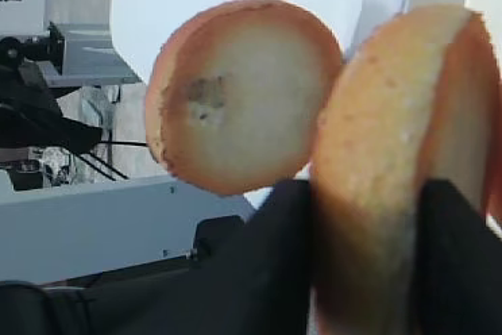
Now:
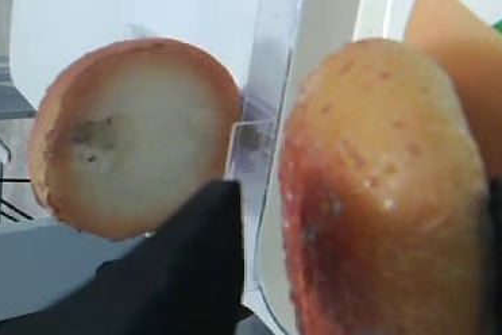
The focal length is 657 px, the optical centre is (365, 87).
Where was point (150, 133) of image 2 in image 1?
[258, 93]
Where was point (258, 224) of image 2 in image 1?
hidden
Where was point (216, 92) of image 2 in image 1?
[321, 54]
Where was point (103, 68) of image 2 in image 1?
[215, 27]
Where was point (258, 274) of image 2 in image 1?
hidden
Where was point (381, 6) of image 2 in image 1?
out of view
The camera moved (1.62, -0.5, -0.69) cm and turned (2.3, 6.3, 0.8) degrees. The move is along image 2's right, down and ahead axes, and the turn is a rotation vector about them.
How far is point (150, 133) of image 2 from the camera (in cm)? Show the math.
Match in image 1: (258, 93)
Lens distortion: small
With the camera's turn undone = (258, 93) rotated by (-2.3, -6.3, -0.8) degrees = (182, 122)
Disparity in x = 182 - 150 = 32 px
Pixels from centre = 182 - 365 = -183 px
Depth = (focal length × move right - pixels from centre × move ahead) / disparity = (657 × 1.62 - (-183) × (-0.69)) / 32 = (1064.34 - 126.27) / 32 = 938.07 / 32 = 29.3 cm
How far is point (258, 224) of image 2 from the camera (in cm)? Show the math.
Match in image 1: hidden, so can't triangulate
Estimated depth ≈ 30.6 cm
